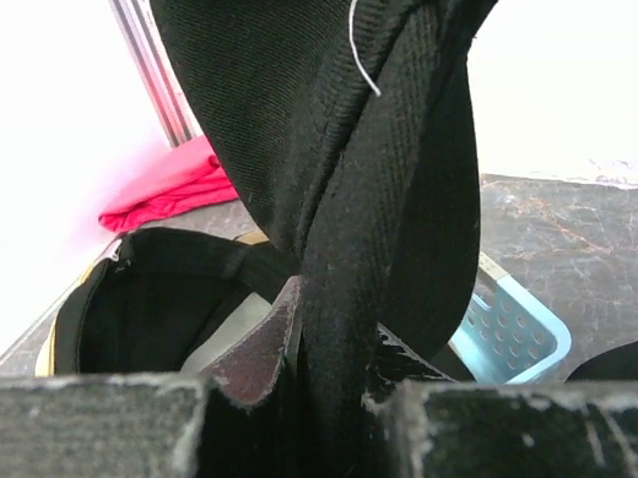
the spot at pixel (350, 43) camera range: 8.1 cm
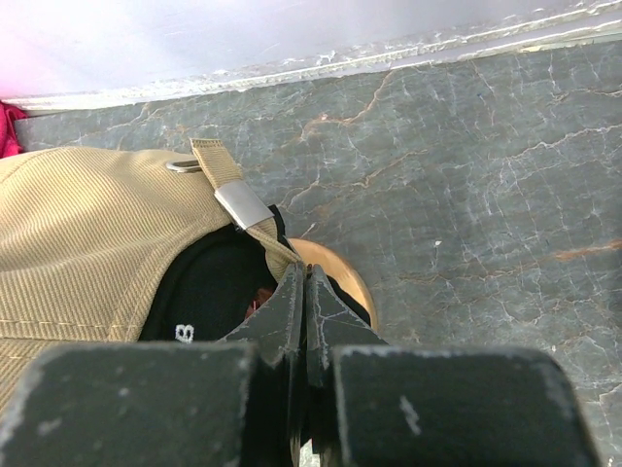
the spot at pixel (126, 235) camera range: 14.2 cm
